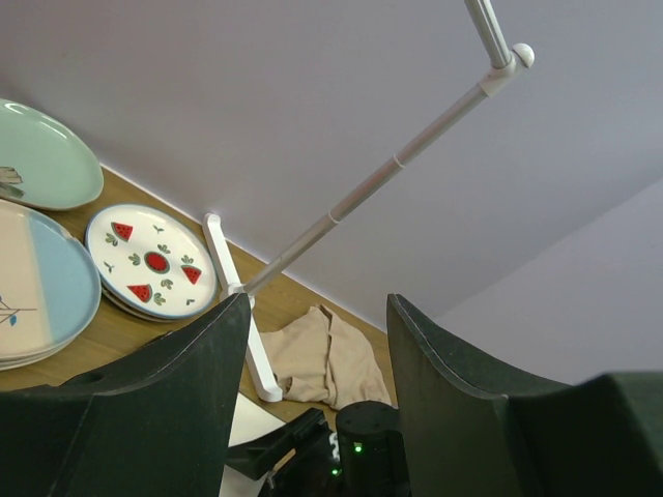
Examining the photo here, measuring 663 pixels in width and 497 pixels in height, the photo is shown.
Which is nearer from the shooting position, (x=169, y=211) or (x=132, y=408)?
(x=132, y=408)

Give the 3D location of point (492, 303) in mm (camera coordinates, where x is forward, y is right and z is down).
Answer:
(1027, 402, 128)

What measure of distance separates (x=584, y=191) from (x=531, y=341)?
13.87 inches

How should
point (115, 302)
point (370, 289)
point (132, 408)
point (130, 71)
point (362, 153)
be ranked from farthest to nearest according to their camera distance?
point (370, 289), point (362, 153), point (130, 71), point (115, 302), point (132, 408)

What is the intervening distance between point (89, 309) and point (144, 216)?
0.722ft

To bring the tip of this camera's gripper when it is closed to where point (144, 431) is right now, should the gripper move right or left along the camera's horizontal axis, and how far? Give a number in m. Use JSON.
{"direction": "left", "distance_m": 0.026}

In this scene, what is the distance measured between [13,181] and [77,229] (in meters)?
0.093

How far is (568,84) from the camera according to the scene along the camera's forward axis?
0.702 m

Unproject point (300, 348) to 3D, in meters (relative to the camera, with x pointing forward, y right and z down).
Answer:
(0.748, -0.061, 0.175)

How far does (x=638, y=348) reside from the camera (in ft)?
2.555

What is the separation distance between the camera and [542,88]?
0.700 metres

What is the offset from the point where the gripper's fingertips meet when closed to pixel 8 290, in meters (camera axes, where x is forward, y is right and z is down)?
(0.271, -0.334, 0.020)

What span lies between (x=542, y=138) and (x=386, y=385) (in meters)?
0.621

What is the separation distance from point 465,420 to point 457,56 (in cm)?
69.8

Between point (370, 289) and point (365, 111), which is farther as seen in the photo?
point (370, 289)

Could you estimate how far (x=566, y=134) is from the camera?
30.38 inches

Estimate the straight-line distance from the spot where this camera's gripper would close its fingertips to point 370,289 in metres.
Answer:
0.853

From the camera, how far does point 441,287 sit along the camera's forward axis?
1.030 m

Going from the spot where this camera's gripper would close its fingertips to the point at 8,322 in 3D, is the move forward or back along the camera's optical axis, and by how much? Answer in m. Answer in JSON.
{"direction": "forward", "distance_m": 0.251}

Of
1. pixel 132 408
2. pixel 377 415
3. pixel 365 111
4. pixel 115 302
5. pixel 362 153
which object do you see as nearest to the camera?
pixel 132 408

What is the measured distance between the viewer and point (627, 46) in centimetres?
66.9

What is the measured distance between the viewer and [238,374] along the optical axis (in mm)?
134

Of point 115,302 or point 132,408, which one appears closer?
point 132,408

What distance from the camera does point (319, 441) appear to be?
436 mm

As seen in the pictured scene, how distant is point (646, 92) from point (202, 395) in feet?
3.075

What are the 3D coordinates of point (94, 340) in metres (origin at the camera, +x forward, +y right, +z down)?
(0.487, -0.290, 0.105)

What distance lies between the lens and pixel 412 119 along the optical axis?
710mm
